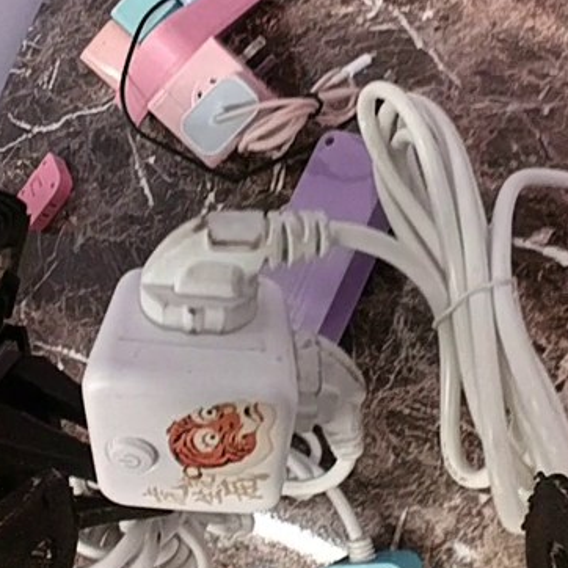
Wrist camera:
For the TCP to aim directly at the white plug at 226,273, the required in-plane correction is twenty-one millimetres left and eighteen millimetres up.
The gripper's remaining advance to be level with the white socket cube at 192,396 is thirty-eight millimetres.
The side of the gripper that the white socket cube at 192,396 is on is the left.
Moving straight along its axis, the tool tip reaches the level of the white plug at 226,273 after sixty-two millimetres.
